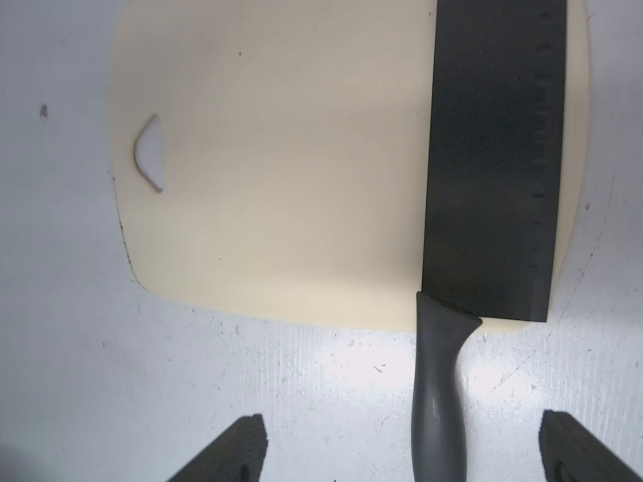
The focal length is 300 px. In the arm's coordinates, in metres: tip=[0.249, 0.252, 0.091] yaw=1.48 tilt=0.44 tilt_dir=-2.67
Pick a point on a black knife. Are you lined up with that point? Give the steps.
Black knife: pixel (494, 149)
Spot straight below the gripper: (405, 328)
Offset right in the picture ≈ 0.042 m
Offset up in the picture ≈ 0.089 m
Picture right, in the arm's axes = (cos(yaw), sin(yaw)) = (cos(1.48), sin(1.48)) = (0.091, 0.996)
Picture up, in the arm's axes = (-sin(yaw), cos(yaw)) = (-0.996, 0.091)
Move = offset right × picture right + offset up × picture up = 0.042 × (0.091, 0.996) + 0.089 × (-0.996, 0.091) = (-0.085, 0.050) m
Target = tip + move = (0.249, 0.252) + (-0.085, 0.050) = (0.164, 0.302) m
Distance to move = √((-0.085)² + 0.050²) = 0.099 m
Lined up (within 0.02 m)? 0.099 ≥ 0.02, so no
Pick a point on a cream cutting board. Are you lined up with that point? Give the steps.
Cream cutting board: pixel (278, 173)
Spot straight below the gripper: (405, 328)
Offset right in the picture ≈ -0.078 m
Offset up in the picture ≈ 0.082 m
Picture right, in the arm's axes = (cos(yaw), sin(yaw)) = (cos(1.48), sin(1.48)) = (0.091, 0.996)
Picture up, in the arm's axes = (-sin(yaw), cos(yaw)) = (-0.996, 0.091)
Move = offset right × picture right + offset up × picture up = -0.078 × (0.091, 0.996) + 0.082 × (-0.996, 0.091) = (-0.089, -0.070) m
Target = tip + move = (0.249, 0.252) + (-0.089, -0.070) = (0.160, 0.182) m
Distance to move = √((-0.089)² + (-0.070)²) = 0.113 m
Lined up (within 0.02 m)? 0.113 ≥ 0.02, so no
